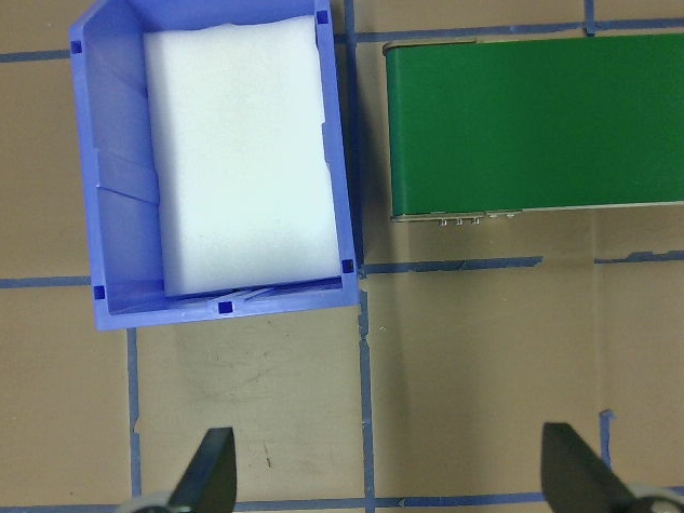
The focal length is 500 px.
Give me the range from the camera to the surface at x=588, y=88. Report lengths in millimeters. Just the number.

429

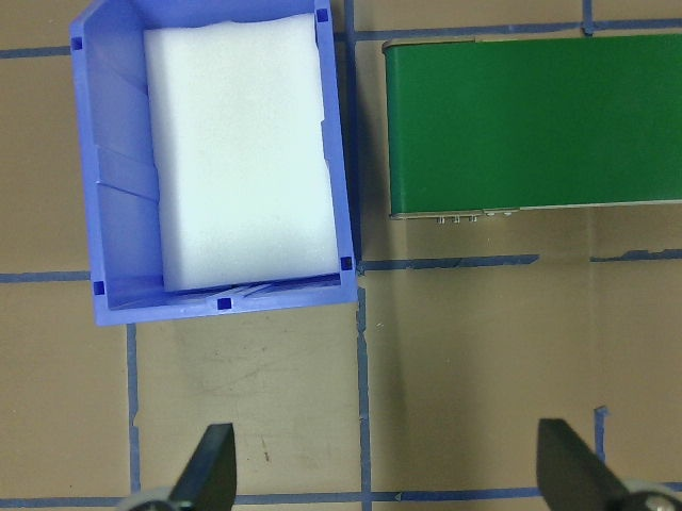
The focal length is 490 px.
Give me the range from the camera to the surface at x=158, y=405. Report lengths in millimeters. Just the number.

516

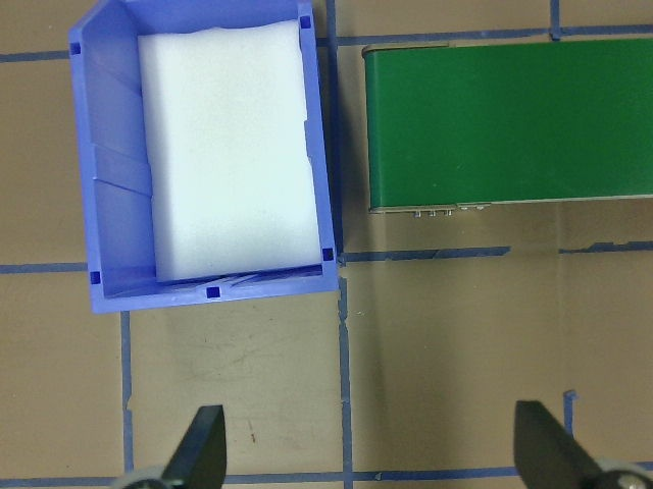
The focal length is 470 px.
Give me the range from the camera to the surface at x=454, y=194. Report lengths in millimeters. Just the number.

436

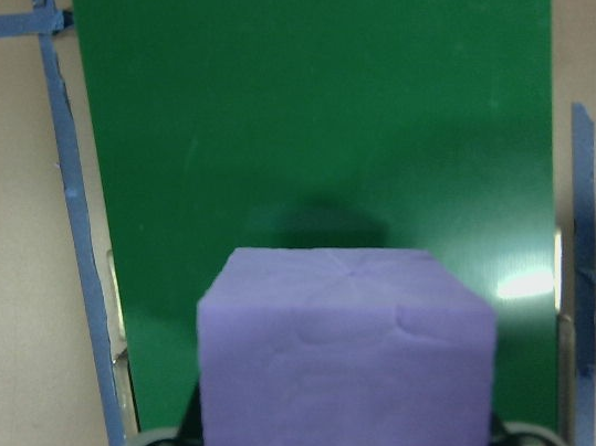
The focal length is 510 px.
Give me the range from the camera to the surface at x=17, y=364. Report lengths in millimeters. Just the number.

263

